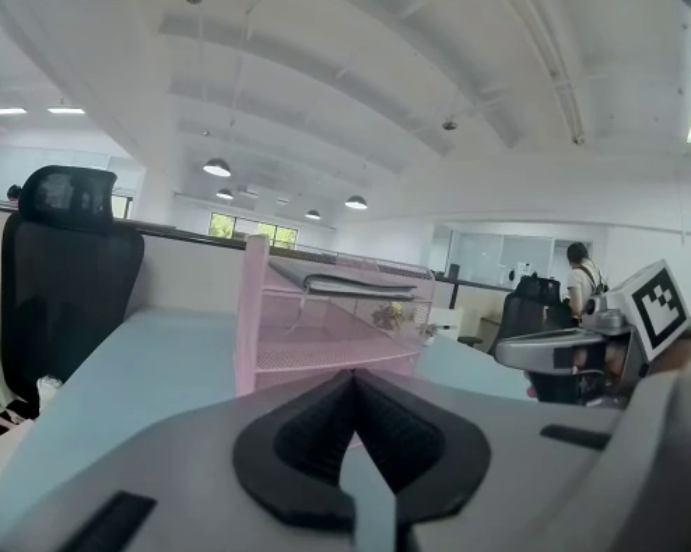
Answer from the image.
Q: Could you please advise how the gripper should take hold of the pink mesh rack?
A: Gently, by its thin edge
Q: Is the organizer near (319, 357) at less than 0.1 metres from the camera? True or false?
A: False
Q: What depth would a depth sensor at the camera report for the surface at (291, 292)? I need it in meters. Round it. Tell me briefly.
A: 0.2 metres or so.
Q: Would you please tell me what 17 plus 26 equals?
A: 17 plus 26 equals 43.
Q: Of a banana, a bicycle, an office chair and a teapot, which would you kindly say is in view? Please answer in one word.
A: Chair
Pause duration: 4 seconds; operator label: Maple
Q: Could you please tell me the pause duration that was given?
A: 4 seconds
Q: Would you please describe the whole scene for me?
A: This is a bright office with a white ceiling and hanging lamps, seen past a black-tipped gripper. A pink mesh rack stands on a pale blue desk, with a black chair to the left. A person is in the background on the right, near another device bearing a black and white marker.
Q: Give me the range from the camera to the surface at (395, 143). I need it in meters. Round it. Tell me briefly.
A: It's 3.6 metres away.
